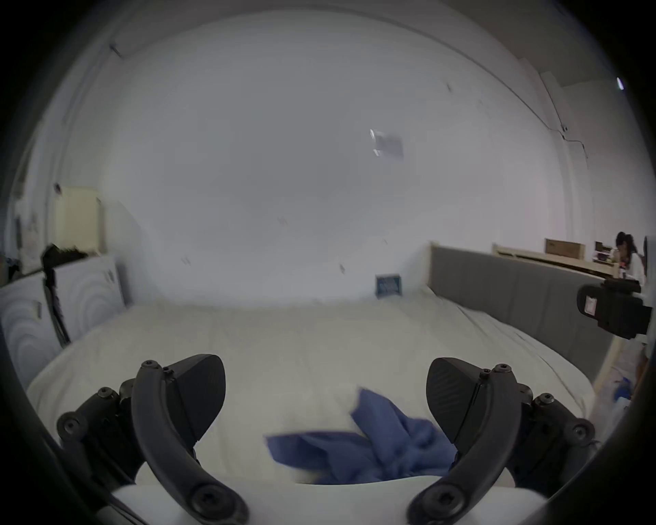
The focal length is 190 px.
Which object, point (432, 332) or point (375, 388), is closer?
point (375, 388)

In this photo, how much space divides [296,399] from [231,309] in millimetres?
715

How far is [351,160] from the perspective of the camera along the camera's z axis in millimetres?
1063

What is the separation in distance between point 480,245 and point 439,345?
4.077 feet

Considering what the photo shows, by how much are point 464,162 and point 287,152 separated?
1.360 meters

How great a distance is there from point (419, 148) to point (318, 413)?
1521 mm

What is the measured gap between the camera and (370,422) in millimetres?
301

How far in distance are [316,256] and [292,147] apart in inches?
26.08

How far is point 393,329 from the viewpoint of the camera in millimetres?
730

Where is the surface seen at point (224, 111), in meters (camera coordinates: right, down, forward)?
(-0.652, -0.958, 0.866)

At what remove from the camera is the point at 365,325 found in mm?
787

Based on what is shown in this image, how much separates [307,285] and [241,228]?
0.511 metres

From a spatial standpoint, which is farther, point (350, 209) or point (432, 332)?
point (350, 209)

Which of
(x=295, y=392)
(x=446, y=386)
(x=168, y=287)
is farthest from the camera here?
(x=168, y=287)

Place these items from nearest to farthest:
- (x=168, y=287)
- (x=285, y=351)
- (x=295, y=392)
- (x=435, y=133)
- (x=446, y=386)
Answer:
(x=446, y=386) < (x=295, y=392) < (x=285, y=351) < (x=168, y=287) < (x=435, y=133)

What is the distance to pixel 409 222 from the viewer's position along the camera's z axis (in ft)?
3.881

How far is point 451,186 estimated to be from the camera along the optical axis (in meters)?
1.194

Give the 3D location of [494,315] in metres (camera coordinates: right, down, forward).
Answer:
(0.713, 0.222, 0.615)

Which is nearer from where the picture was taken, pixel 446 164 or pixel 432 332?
pixel 432 332

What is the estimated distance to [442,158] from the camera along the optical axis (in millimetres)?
1151

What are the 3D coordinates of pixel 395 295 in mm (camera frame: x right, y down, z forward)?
(425, 201, 1180)

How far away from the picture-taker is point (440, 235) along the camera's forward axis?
1235 mm

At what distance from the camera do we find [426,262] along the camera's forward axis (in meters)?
1.201
